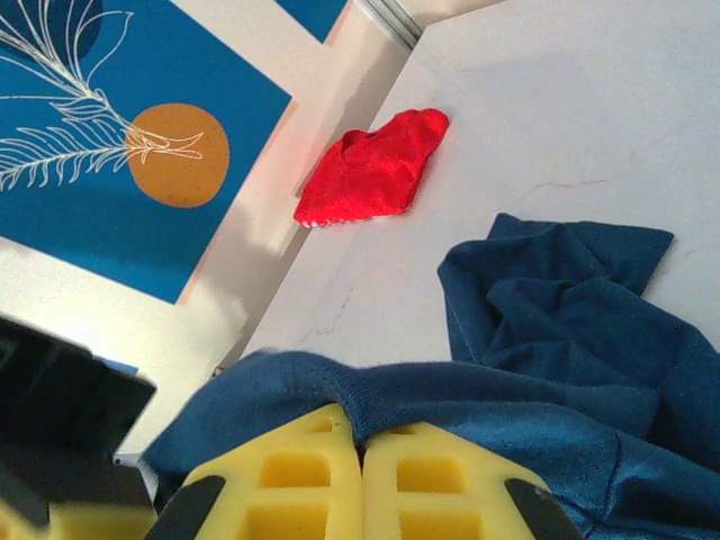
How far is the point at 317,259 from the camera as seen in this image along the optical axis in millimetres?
722

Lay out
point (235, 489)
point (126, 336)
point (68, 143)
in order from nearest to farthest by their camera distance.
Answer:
point (235, 489), point (68, 143), point (126, 336)

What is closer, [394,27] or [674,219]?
[674,219]

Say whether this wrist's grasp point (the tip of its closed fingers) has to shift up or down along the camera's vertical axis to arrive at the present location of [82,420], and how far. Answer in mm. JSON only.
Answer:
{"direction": "down", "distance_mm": 22}

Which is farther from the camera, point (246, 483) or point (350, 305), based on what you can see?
point (350, 305)

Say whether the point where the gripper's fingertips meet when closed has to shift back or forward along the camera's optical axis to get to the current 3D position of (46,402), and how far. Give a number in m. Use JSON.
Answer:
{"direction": "forward", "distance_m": 0.060}

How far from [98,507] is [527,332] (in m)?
0.30

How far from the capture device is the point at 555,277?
37.0 centimetres

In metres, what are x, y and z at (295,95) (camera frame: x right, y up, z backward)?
(-0.109, 0.305, -0.767)

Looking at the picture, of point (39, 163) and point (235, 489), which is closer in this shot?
point (235, 489)

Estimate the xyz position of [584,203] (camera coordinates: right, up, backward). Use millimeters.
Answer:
(209, 62, -406)

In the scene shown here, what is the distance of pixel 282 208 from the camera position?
808 millimetres

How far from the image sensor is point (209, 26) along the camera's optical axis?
2.204ft

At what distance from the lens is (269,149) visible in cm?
76.8

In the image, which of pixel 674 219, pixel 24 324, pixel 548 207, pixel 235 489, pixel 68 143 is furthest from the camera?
pixel 68 143

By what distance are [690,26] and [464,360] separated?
0.37m

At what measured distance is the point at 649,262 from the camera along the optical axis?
332mm

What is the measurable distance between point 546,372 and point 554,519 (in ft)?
0.92

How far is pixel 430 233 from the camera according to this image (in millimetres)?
546

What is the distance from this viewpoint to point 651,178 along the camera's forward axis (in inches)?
14.54

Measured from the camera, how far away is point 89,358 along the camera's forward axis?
0.533ft

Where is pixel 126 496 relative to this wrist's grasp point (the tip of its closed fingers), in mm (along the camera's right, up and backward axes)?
(-71, -34, -37)

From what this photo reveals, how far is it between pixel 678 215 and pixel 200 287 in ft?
2.22

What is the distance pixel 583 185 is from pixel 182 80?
1.914 feet

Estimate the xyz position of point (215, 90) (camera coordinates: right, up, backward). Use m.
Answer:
(-0.226, 0.286, -0.699)

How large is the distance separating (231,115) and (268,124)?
6.5 cm

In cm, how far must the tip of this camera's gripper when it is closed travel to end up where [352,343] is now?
47.3
